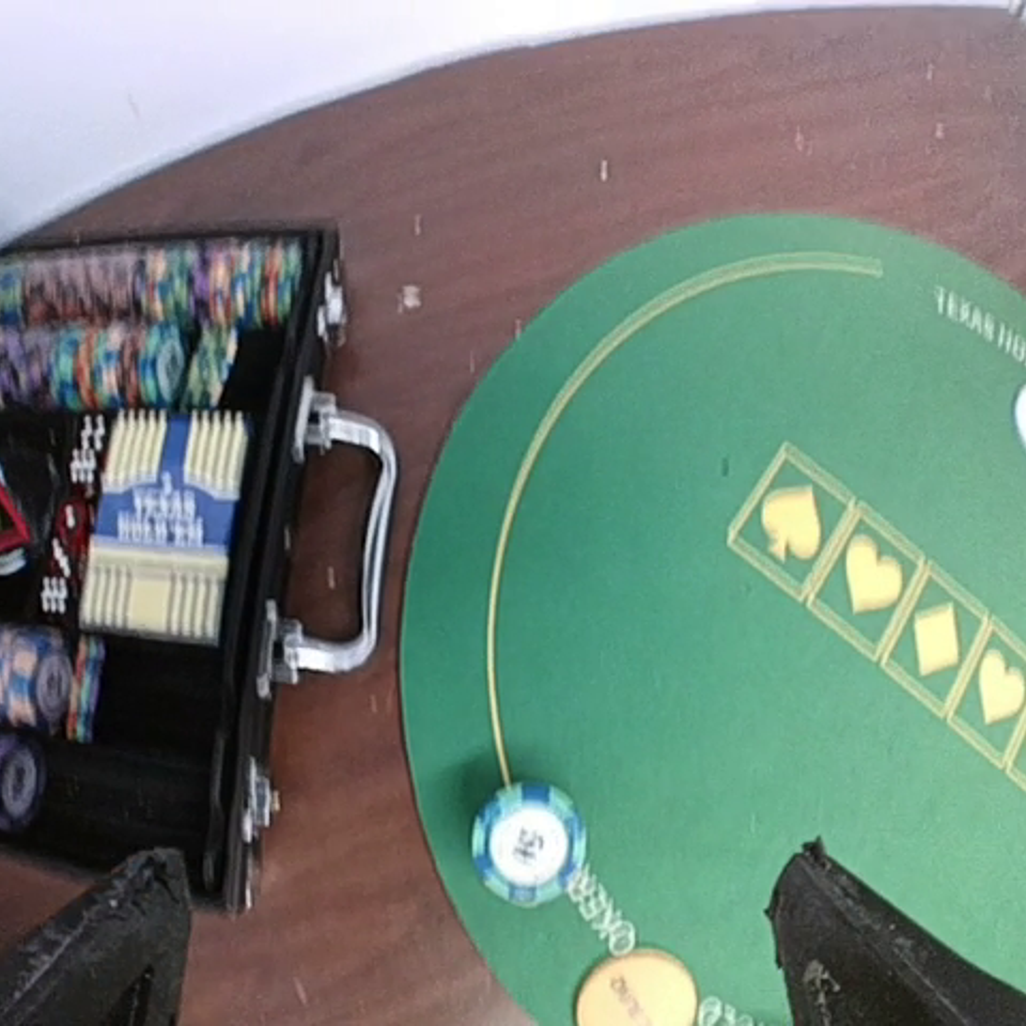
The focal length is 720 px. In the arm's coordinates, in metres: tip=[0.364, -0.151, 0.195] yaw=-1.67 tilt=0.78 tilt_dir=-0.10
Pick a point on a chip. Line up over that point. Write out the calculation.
Chip: pixel (526, 832)
Going straight down, the gripper lands at: (485, 833)
Gap right in the picture ≈ 0.015 m
Gap up in the picture ≈ 0.000 m
Picture right, in the arm's axes = (cos(yaw), sin(yaw)) = (cos(-1.67), sin(-1.67)) = (-0.099, -0.995)
Picture up, in the arm's axes = (-sin(yaw), cos(yaw)) = (0.995, -0.099)
Move = gap right × picture right + gap up × picture up = 0.015 × (-0.099, -0.995) + 0.000 × (0.995, -0.099) = (-0.001, -0.015) m
Goal = tip + move = (0.364, -0.151) + (-0.001, -0.015) = (0.363, -0.166) m
Distance to move = √((-0.001)² + (-0.015)²) = 0.015 m
Lined up before moving (within 0.02 m)? 0.015 < 0.02, so yes
